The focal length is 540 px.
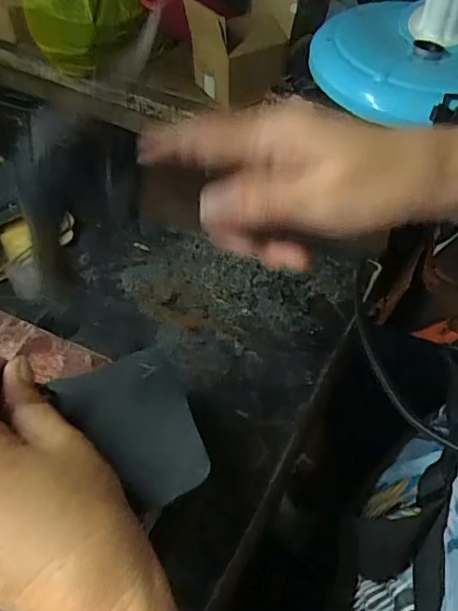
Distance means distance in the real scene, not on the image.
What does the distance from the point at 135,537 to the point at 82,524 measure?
23 millimetres

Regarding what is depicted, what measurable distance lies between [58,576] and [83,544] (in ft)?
0.04

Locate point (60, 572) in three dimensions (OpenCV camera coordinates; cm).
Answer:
(-5.9, 9.5, 19.5)

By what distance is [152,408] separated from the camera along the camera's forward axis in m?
0.28

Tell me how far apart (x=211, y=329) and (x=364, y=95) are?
1.439ft

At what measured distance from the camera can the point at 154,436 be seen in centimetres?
27.2

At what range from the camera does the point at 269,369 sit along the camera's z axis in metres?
0.35

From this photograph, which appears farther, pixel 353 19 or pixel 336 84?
pixel 353 19

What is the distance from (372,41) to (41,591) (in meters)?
0.70

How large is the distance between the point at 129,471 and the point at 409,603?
18.1cm

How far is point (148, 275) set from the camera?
39.7 centimetres

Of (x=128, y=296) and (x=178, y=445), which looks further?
(x=128, y=296)

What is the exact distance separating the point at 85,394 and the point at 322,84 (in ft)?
1.80

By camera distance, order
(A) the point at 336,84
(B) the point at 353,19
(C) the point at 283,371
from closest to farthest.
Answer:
(C) the point at 283,371
(A) the point at 336,84
(B) the point at 353,19

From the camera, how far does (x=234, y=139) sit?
0.753 feet

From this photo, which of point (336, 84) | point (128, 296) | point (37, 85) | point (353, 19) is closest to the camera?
point (128, 296)

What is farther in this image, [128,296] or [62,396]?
[128,296]

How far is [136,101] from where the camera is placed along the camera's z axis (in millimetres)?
1095

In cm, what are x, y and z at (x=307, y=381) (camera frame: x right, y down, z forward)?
(5.0, 4.8, 34.0)

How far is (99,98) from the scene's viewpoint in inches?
46.19

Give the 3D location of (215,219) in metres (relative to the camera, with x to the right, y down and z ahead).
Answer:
(-0.006, -0.038, 0.235)

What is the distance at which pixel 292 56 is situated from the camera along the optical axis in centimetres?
99.0

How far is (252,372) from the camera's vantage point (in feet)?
1.14
